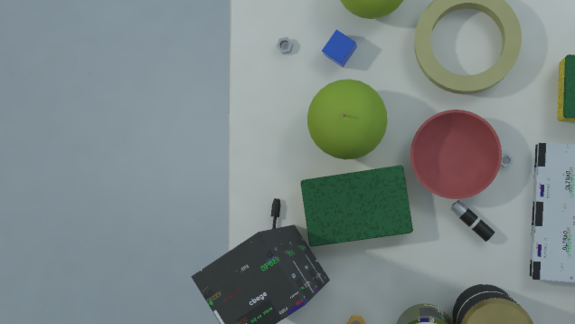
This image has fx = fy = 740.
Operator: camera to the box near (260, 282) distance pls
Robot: 613 millimeters
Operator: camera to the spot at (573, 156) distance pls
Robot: 746 millimeters
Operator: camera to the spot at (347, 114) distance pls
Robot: 729 millimeters
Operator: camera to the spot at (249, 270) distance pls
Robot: 615 millimeters
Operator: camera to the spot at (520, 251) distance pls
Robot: 768 millimeters
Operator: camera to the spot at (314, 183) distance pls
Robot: 782 millimeters
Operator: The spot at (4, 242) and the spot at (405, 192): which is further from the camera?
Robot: the spot at (4, 242)
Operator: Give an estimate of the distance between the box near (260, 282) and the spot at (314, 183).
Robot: 192 millimeters
